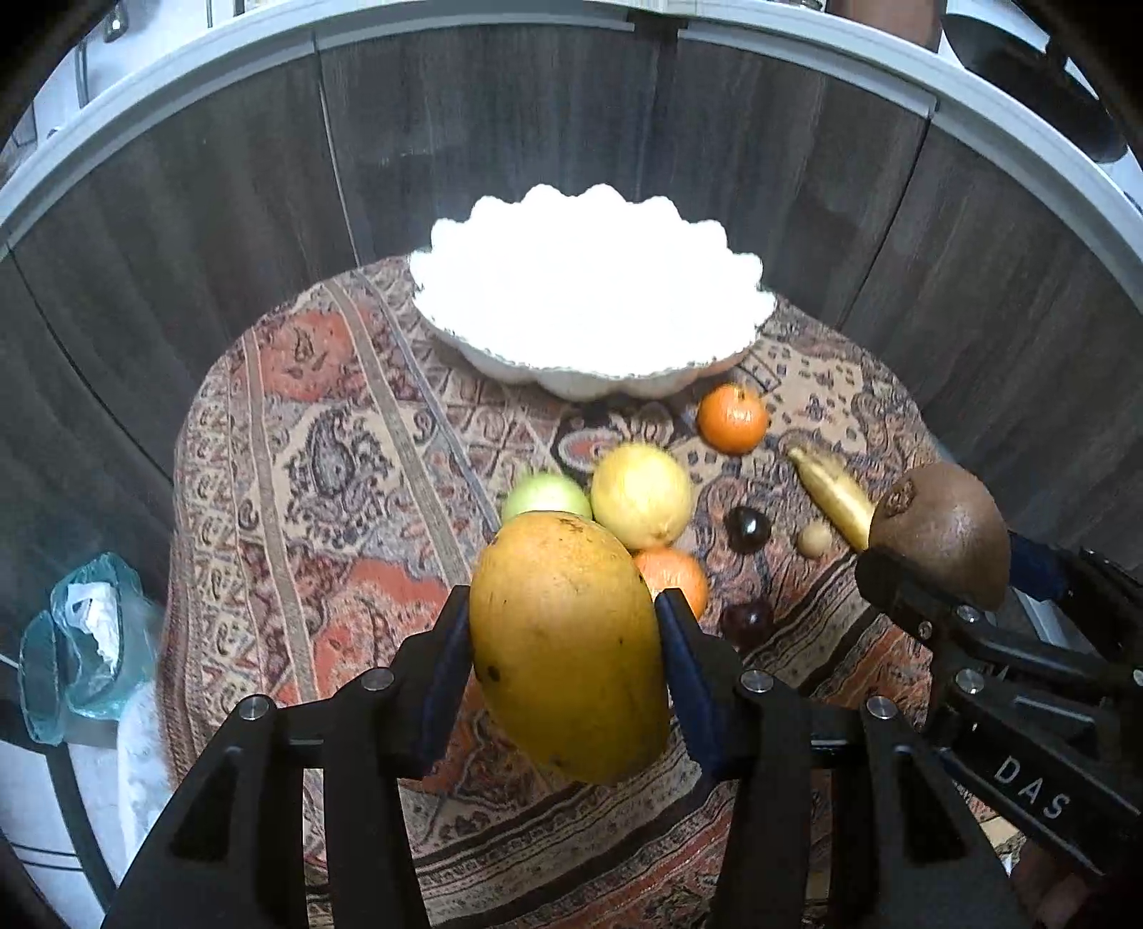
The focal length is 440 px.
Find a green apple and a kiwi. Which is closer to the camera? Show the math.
Green apple: at (547, 492), depth ≈ 22.1 cm
Kiwi: at (940, 528), depth ≈ 9.4 cm
Compare the depths: 9.4 < 22.1
Answer: kiwi
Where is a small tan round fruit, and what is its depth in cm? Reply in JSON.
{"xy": [815, 537], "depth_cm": 23.7}
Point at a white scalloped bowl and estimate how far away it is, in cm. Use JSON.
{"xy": [594, 378], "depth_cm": 23.9}
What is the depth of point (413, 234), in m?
0.46
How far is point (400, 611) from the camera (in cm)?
21.9
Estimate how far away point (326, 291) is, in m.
0.38
